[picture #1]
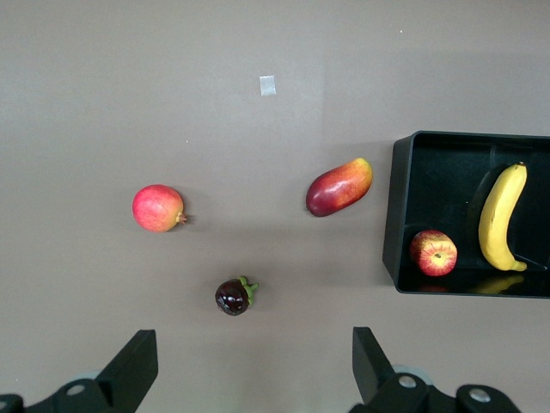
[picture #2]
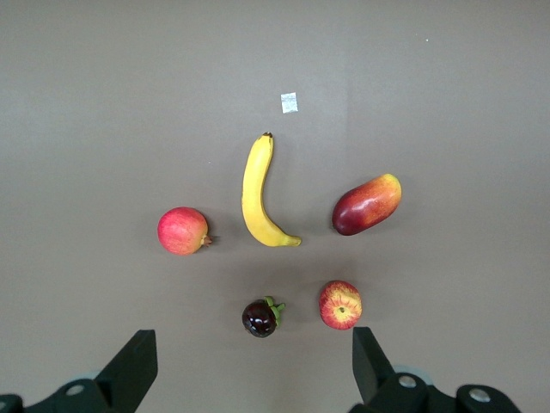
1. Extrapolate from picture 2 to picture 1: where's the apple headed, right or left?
Right.
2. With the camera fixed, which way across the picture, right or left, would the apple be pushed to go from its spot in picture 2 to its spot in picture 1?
Right.
